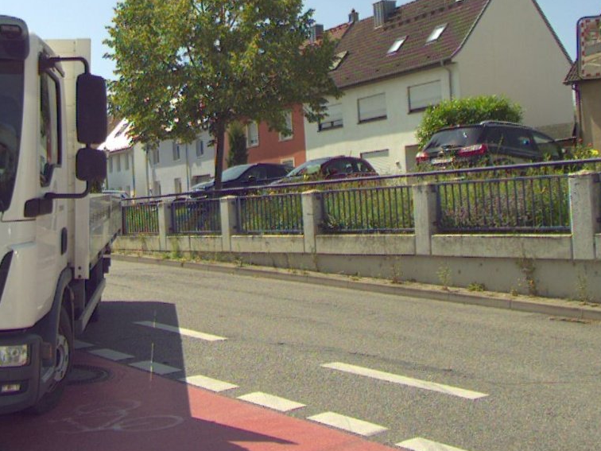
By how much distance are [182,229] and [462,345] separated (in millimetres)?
11316

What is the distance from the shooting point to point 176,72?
19315 mm

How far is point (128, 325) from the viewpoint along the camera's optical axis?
874 cm

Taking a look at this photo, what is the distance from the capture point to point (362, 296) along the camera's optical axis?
12265 mm

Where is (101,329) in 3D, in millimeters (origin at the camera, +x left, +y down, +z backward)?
(2177, 1108, -8399)

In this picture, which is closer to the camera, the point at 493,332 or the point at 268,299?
the point at 493,332

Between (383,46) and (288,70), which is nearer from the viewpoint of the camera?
(288,70)

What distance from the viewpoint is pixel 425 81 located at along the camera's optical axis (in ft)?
135

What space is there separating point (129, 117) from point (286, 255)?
980cm

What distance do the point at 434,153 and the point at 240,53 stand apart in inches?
207

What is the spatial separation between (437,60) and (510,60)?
464 cm

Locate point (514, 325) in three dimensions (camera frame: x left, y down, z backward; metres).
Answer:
(-2.43, 1.12, -10.00)

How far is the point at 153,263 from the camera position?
16.9 metres

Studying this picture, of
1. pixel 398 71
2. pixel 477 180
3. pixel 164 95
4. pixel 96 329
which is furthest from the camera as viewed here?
pixel 398 71

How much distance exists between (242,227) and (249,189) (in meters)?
1.05

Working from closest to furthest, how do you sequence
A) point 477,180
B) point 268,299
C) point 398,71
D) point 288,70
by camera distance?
point 268,299, point 477,180, point 288,70, point 398,71

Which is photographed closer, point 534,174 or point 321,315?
point 321,315

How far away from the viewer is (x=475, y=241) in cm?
1294

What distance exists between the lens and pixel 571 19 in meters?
12.3

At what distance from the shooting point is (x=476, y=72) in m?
40.8

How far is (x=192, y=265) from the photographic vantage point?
16.9m

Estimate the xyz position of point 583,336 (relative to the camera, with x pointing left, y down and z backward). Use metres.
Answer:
(-2.97, 1.14, -9.37)

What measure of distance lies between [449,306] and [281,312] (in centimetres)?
263
